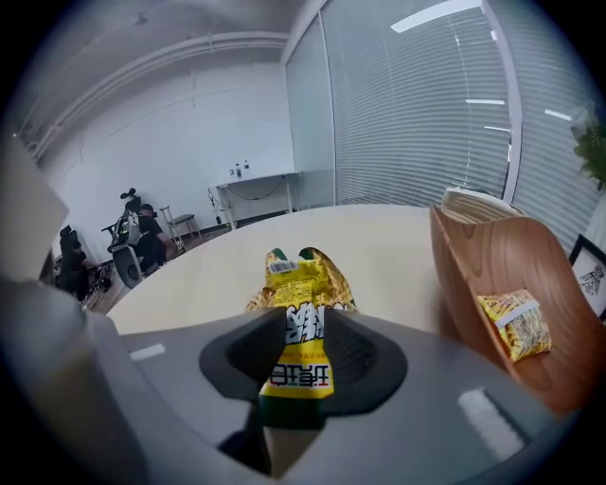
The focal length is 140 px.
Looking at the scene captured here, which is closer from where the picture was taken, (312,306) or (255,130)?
(312,306)

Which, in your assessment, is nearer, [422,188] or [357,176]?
[422,188]

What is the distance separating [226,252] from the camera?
0.24 metres

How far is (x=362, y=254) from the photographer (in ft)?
0.66

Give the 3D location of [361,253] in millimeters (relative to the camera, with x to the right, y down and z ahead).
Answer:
(82, 20, 205)

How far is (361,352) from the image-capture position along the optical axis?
6.2cm

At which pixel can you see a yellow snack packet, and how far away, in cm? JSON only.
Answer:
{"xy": [302, 279], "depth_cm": 13.4}

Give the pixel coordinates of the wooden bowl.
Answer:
[492,256]

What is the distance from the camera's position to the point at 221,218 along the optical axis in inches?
75.89

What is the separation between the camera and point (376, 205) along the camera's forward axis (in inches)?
16.19

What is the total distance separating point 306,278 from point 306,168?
1.73 meters

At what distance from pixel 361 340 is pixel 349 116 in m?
1.16

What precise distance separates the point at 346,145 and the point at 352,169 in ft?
0.60

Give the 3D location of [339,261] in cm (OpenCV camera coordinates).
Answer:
(4.6, 3.1, 19.2)

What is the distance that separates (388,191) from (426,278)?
71.9 centimetres

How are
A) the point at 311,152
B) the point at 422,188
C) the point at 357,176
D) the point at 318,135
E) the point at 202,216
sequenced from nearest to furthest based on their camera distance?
the point at 422,188 → the point at 357,176 → the point at 318,135 → the point at 311,152 → the point at 202,216

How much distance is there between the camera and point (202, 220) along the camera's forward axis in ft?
6.34

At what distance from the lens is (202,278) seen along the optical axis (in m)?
0.18

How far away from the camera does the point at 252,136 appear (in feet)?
5.41
